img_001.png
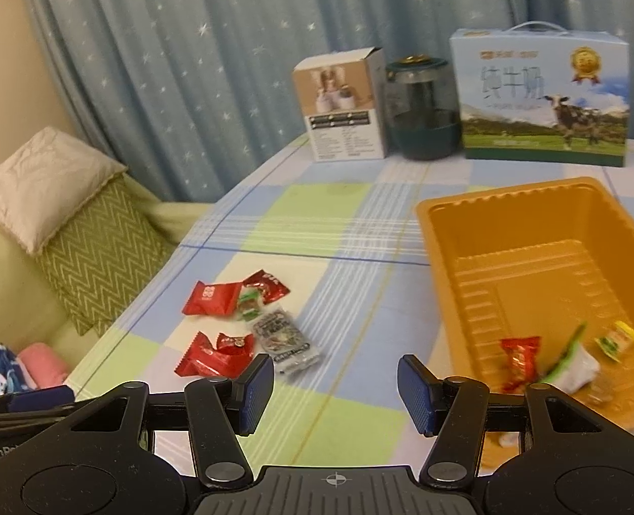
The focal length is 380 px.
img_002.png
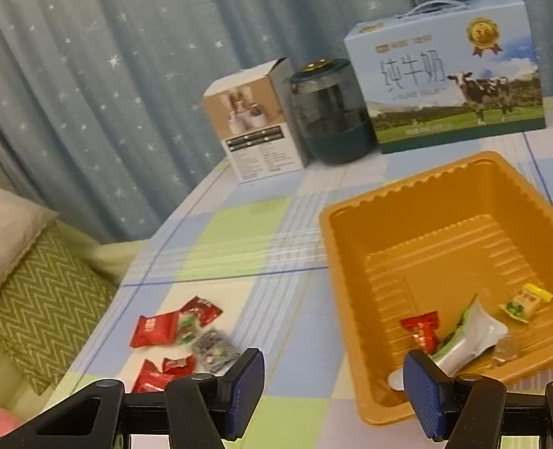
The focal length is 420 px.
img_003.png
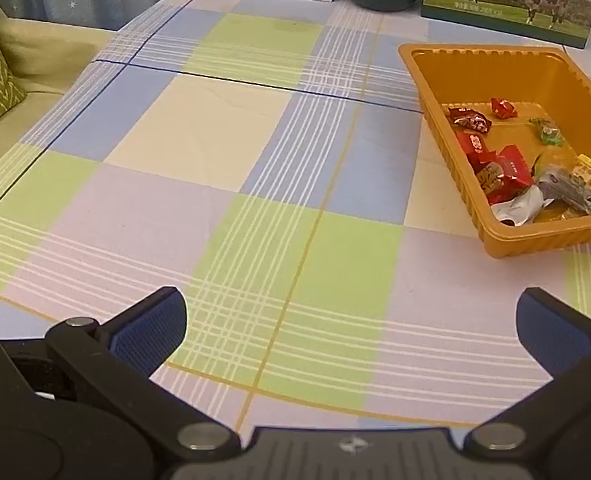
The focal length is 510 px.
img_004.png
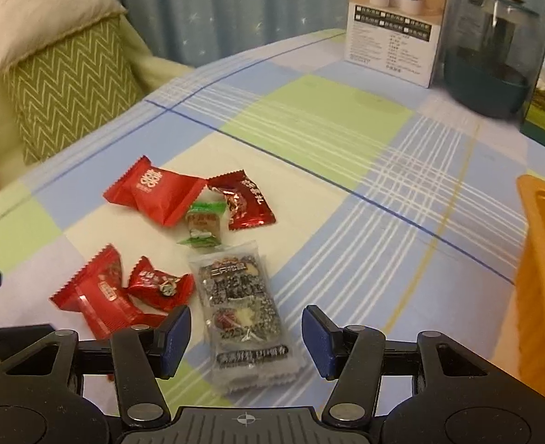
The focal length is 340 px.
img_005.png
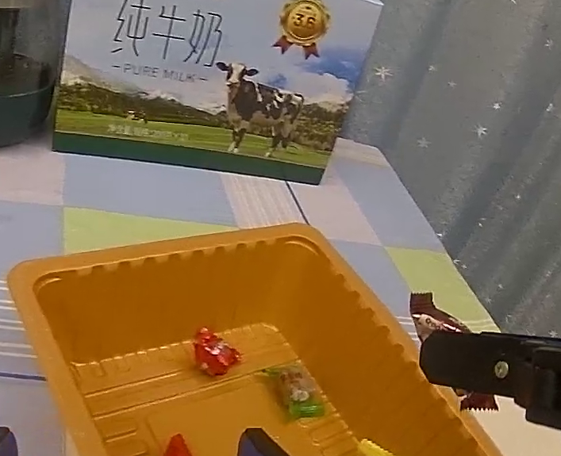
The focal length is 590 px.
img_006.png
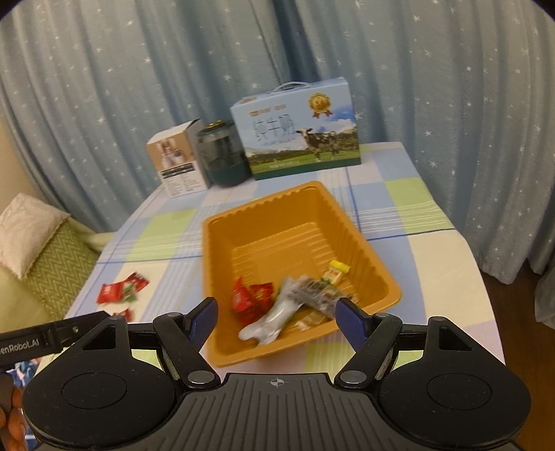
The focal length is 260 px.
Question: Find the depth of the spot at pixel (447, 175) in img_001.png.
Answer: Looks like 0.542 m.

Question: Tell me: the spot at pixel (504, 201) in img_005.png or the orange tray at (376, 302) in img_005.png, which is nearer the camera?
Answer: The orange tray at (376, 302) in img_005.png is closer to the camera.

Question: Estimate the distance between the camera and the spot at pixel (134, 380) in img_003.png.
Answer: That's 0.079 m.

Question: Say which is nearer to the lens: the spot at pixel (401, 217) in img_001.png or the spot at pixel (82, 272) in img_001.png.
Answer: The spot at pixel (401, 217) in img_001.png is closer to the camera.

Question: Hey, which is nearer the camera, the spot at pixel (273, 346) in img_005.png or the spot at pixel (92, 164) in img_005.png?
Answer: The spot at pixel (273, 346) in img_005.png is the nearer one.

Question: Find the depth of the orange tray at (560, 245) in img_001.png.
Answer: About 0.358 m.

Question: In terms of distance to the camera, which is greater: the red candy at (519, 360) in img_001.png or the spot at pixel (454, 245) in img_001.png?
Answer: That would be the spot at pixel (454, 245) in img_001.png.

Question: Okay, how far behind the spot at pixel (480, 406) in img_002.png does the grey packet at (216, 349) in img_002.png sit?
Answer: by 0.358 m

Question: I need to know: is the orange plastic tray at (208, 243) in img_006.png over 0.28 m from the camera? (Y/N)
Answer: Y

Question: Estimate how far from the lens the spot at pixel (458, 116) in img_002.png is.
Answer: It's roughly 0.592 m from the lens.

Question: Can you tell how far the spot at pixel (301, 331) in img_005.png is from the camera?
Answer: The depth is 0.400 m.

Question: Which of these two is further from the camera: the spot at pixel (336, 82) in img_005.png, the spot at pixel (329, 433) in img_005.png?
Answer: Farther: the spot at pixel (336, 82) in img_005.png

